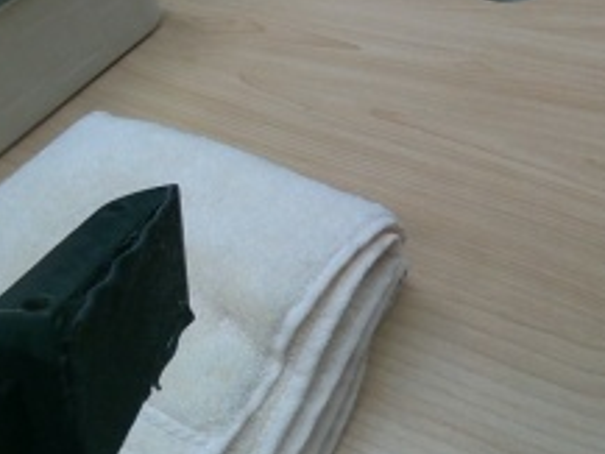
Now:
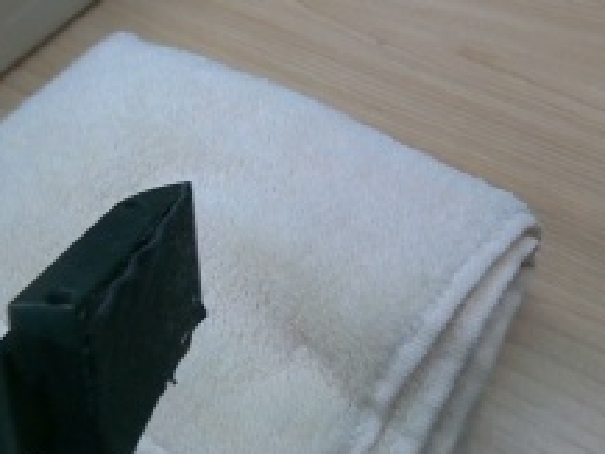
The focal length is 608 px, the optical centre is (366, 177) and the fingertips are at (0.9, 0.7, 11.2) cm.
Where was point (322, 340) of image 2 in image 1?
[237, 310]
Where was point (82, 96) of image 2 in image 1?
[65, 156]
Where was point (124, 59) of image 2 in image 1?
[97, 129]
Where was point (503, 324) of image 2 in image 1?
[374, 299]
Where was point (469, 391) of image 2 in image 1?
[348, 344]
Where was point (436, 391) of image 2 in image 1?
[318, 340]
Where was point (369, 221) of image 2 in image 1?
[273, 228]
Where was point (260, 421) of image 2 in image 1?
[194, 369]
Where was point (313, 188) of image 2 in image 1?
[235, 209]
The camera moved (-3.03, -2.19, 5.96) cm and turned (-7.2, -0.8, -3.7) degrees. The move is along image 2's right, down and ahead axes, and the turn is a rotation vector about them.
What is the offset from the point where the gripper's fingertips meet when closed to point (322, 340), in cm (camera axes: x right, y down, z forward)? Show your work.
In image 1: (237, 310)
Lens distortion: small
With the camera's turn undone = (237, 310) rotated by (7.2, 0.8, 3.7) degrees = (242, 223)
Parallax in y = 223 - 340 = -117 px
Pixels from centre = 223 - 177 = 46 px
Depth = (focal length * move down - pixels from centre * move ahead) / parallax = (608 * (-2.19) - 46 * 5.96) / (-117) = (-1331.52 - 274.16) / (-117) = -1605.68 / (-117) = 13.7 cm
Right of the camera = (x - centre x) * depth / focal length = (322 - 366) * 13.7 / 608 = -1.0 cm
Down from the camera = (y - centre y) * depth / focal length = (340 - 177) * 13.7 / 608 = 3.7 cm
Offset = (right, down, depth) - fingertips = (-1.0, 3.7, 13.7) - (0.9, 0.7, 11.2) = (-1.9, 3.0, 2.5) cm
Would closing now pinch that exact spot? no
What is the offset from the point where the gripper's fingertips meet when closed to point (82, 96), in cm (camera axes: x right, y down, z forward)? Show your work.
In image 1: (65, 156)
Lens distortion: small
With the camera's turn undone = (65, 156) rotated by (7.2, 0.8, 3.7) degrees = (76, 60)
Parallax in y = 60 - 96 = -36 px
Pixels from centre = 60 - 177 = -117 px
Depth = (focal length * move down - pixels from centre * move ahead) / parallax = (608 * (-2.19) - (-117) * 5.96) / (-36) = (-1331.52 - (-697.32)) / (-36) = -634.2 / (-36) = 17.6 cm
Right of the camera = (x - centre x) * depth / focal length = (82 - 366) * 17.6 / 608 = -8.2 cm
Down from the camera = (y - centre y) * depth / focal length = (96 - 177) * 17.6 / 608 = -2.3 cm
Offset = (right, down, depth) - fingertips = (-8.2, -2.3, 17.6) - (0.9, 0.7, 11.2) = (-9.1, -3.0, 6.4) cm
Would closing now pinch that exact spot? no
